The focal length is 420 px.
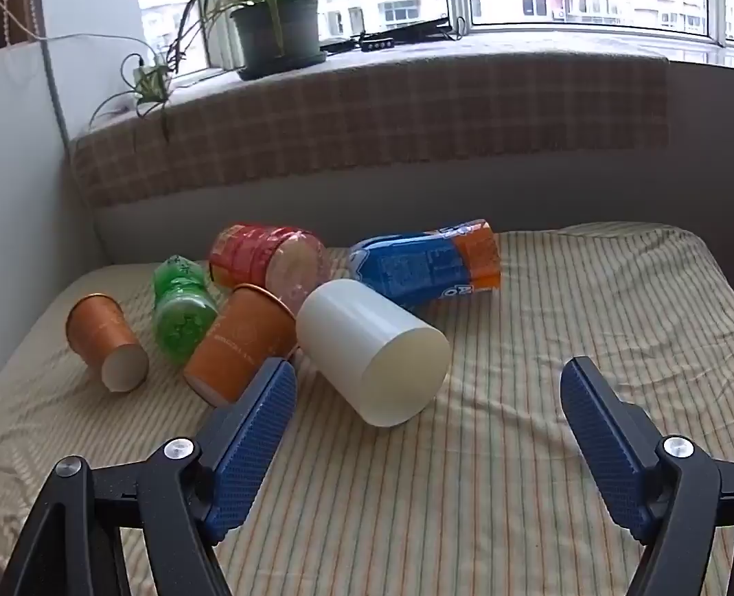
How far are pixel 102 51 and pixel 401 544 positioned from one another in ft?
2.847

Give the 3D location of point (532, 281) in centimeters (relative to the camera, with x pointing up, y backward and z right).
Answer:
(1.4, -36.4, 15.0)

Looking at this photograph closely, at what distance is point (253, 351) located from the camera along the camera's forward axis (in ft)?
0.948

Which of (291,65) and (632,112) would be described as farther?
(291,65)

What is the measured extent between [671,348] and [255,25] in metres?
0.644

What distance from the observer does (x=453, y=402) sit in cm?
27.7

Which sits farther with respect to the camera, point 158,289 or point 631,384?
point 158,289

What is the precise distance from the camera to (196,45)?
1006mm

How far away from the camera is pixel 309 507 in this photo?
0.766 feet

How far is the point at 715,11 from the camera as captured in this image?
29.26 inches

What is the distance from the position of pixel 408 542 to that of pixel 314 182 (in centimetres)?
44.9

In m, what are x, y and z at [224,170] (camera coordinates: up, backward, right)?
(0.171, -0.549, -0.203)

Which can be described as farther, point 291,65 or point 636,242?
point 291,65

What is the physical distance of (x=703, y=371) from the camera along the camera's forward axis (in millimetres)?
233

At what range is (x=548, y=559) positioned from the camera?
0.579 ft

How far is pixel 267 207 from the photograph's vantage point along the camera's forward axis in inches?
22.50

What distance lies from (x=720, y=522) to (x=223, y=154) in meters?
0.602

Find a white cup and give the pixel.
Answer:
(372, 353)
